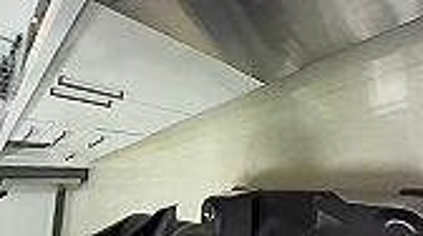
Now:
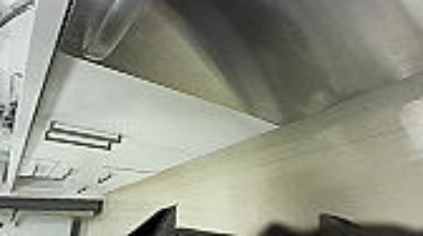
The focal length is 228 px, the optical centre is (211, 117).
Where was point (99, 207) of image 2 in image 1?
[86, 174]
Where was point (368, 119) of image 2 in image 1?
[337, 75]
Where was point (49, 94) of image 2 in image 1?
[64, 45]
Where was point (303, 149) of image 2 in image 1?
[283, 103]
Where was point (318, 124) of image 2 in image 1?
[297, 81]
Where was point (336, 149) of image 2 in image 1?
[310, 101]
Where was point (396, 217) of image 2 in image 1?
[353, 150]
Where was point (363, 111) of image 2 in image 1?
[334, 69]
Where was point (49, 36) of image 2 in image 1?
out of view
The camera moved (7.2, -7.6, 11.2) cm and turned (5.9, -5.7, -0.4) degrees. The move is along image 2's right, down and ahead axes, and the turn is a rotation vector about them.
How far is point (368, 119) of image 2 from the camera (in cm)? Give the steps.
Match in image 1: (337, 75)
Lens distortion: small
With the camera's turn undone = (337, 75) rotated by (-5.9, 5.7, 0.4) degrees = (367, 98)
Disparity in y = 98 − 119 = -21 px
Pixels from centre = 98 − 117 = -19 px
Depth = (focal length × move down − pixels from centre × move ahead) ÷ disparity = (228 × (-7.6) − (-19) × 11.2) ÷ (-21) = (-1732.8 − (-212.8)) ÷ (-21) = -1520 ÷ (-21) = 72.4 cm
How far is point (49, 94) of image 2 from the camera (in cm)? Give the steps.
Match in image 1: (64, 45)
Lens distortion: small
With the camera's turn undone = (64, 45) rotated by (-5.9, 5.7, 0.4) degrees = (98, 72)
Disparity in x = 98 − 49 = 49 px
Pixels from centre = 98 − 211 = -113 px
Depth = (focal length × move right − pixels from centre × move ahead) ÷ disparity = (228 × 7.2 − (-113) × 11.2) ÷ 49 = (1641.6 − (-1265.6)) ÷ 49 = 2907.2 ÷ 49 = 59.3 cm
